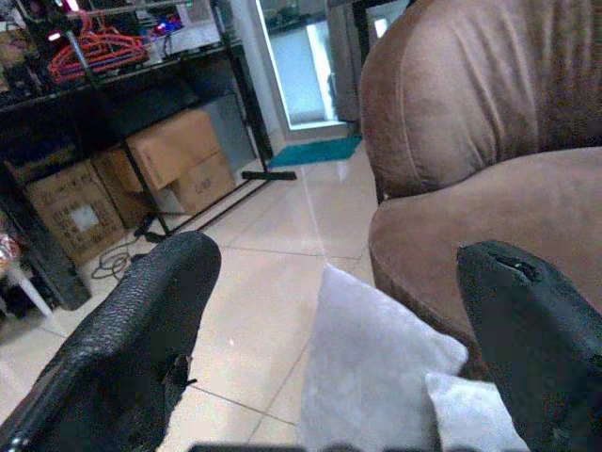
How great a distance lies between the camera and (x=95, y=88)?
1321mm

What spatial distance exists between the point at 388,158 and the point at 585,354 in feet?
2.006

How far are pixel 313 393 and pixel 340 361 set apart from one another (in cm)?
7.6

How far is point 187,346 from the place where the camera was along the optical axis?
7.9cm

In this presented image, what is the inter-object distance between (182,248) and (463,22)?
0.738m

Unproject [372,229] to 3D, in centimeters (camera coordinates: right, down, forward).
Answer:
(11.3, 0.6, 65.6)

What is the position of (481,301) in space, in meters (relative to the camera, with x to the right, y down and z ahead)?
(0.041, 0.018, 0.090)

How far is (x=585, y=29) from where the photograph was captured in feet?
2.090

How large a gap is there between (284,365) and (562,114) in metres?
0.768

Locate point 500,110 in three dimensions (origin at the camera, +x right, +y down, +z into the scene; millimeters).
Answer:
(348, -207, 685)

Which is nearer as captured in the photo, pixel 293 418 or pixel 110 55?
pixel 293 418

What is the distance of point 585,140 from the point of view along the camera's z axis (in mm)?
685

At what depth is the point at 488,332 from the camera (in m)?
0.089

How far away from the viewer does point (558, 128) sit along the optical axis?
0.691 m

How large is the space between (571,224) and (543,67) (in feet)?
1.192

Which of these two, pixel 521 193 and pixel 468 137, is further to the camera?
pixel 468 137

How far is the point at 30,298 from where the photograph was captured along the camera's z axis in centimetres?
132.7

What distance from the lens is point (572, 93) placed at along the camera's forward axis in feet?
2.171

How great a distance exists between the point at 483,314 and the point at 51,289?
158.1 cm

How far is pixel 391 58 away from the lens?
63.6cm

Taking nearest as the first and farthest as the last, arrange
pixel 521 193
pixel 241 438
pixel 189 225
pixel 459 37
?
pixel 521 193 < pixel 459 37 < pixel 241 438 < pixel 189 225

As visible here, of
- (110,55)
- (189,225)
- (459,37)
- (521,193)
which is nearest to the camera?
(521,193)

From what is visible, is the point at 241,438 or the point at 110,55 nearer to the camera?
the point at 241,438
